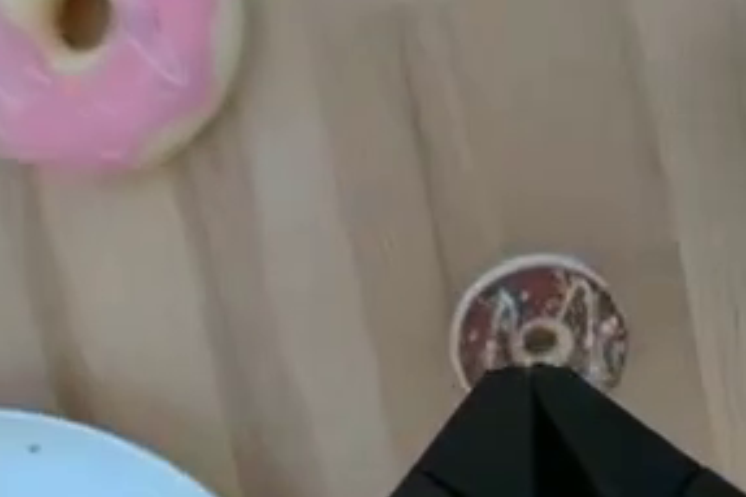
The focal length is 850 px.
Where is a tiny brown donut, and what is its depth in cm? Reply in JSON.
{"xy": [539, 323], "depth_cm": 23.5}
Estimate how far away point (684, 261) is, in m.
0.254
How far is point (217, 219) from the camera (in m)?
0.248
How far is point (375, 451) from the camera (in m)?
0.253
